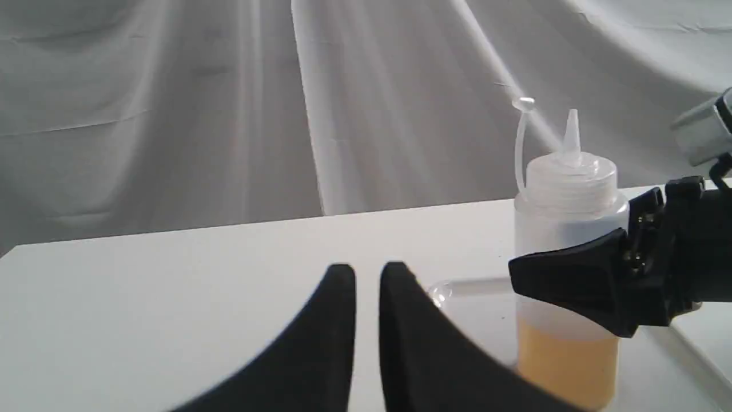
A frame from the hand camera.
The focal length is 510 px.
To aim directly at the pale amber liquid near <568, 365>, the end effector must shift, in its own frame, down.
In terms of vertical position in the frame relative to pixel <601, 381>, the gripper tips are further up.
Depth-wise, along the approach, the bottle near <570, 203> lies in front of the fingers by 18.2 centimeters.
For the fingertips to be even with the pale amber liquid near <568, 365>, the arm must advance 17.5 centimeters.
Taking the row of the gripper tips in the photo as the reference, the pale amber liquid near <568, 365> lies below it.
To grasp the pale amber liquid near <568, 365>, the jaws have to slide right.
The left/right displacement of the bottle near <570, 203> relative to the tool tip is 12.7 centimeters to the right.
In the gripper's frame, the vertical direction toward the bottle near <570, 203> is down.
